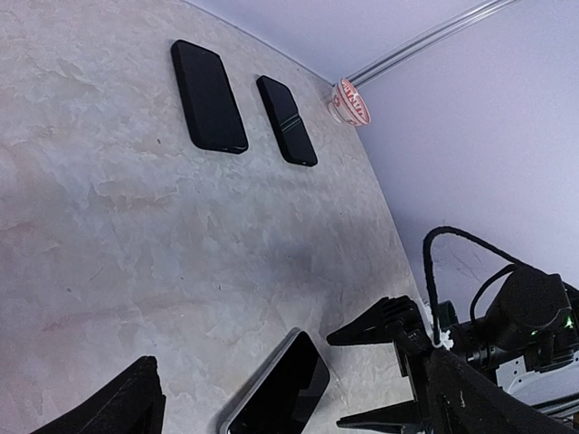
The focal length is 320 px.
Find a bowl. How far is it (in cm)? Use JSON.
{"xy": [346, 106], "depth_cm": 61.0}
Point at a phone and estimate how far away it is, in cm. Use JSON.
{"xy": [282, 400], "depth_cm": 25.4}
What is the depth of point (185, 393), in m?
0.19
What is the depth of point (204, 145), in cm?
30.1
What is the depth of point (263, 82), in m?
0.44
